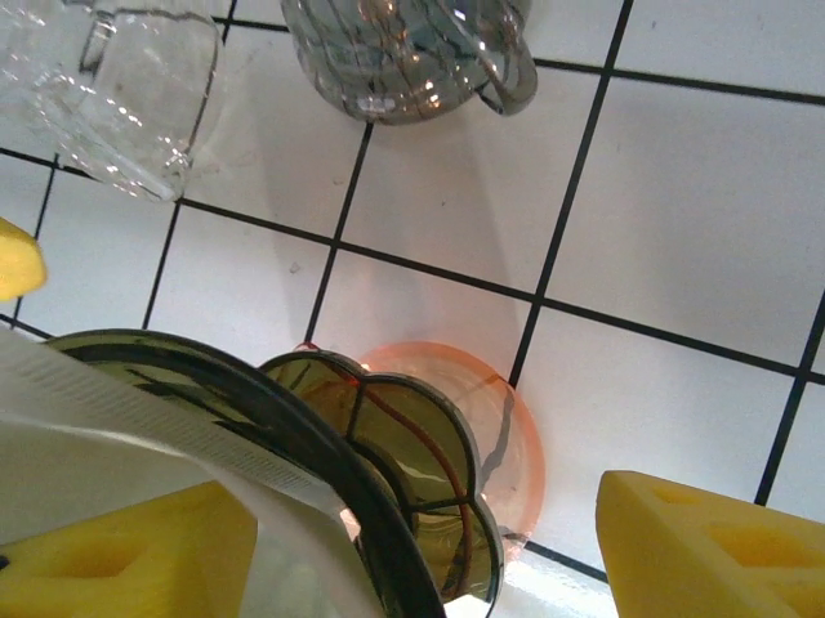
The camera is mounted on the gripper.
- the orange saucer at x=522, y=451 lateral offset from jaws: 4.4 cm right
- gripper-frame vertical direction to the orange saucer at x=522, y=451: down
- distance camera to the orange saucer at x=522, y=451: 21.5 cm
